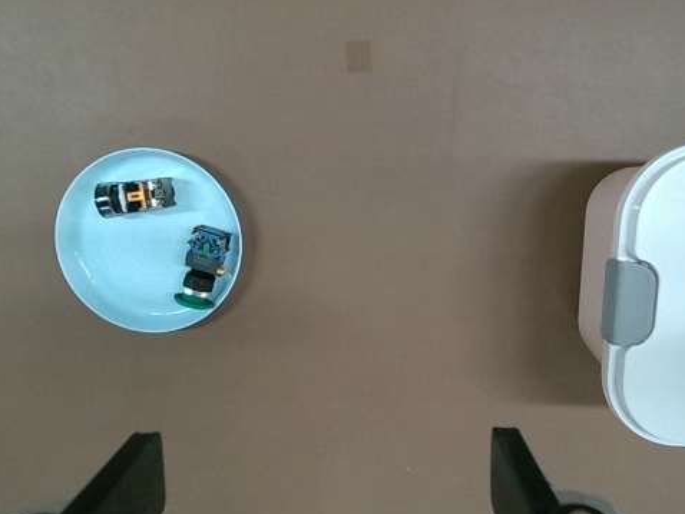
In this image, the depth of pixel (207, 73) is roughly 53.5 centimetres.
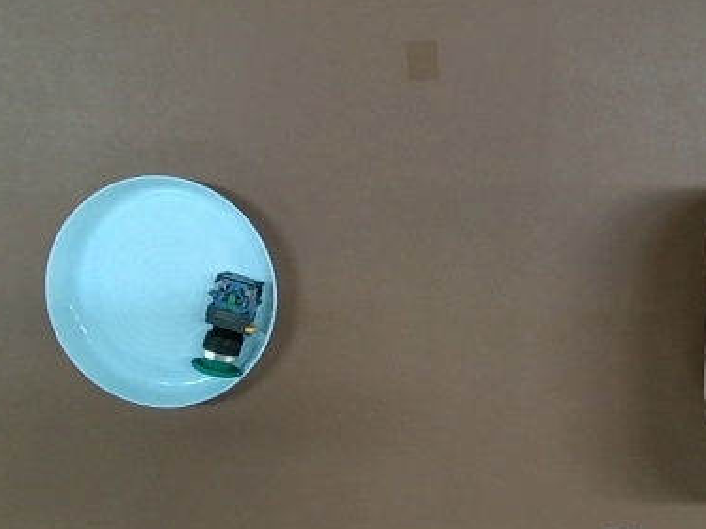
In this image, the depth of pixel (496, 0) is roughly 54.8 centimetres.
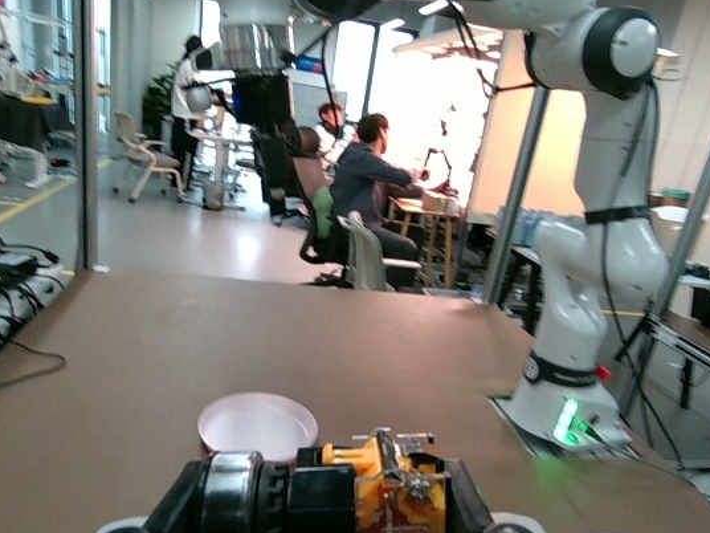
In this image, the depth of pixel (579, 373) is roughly 90.2 centimetres.
